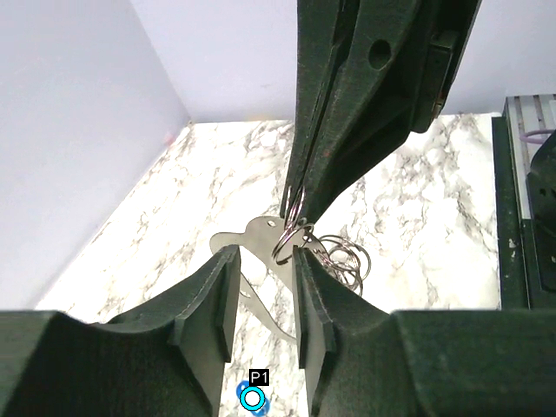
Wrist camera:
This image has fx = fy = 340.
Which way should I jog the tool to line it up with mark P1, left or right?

Left

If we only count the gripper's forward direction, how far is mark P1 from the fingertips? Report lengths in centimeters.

0.6 cm

